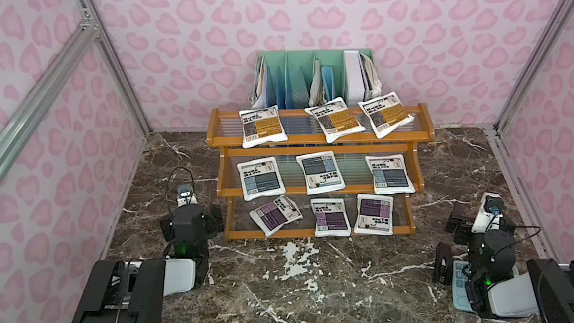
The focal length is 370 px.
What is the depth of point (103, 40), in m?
0.987
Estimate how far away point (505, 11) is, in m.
0.971
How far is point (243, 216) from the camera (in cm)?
102.6
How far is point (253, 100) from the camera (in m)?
0.952
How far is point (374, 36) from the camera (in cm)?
103.7
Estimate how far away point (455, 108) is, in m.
1.228
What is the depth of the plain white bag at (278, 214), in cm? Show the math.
Actual size: about 11.4 cm
Endpoints: (259, 225), (296, 204)
Apparent size = sqrt((296 - 259)^2 + (225 - 204)^2) = 43 px
Depth = focal length * actual size / apparent size = 370 * 11.4 / 43 = 98.1 cm
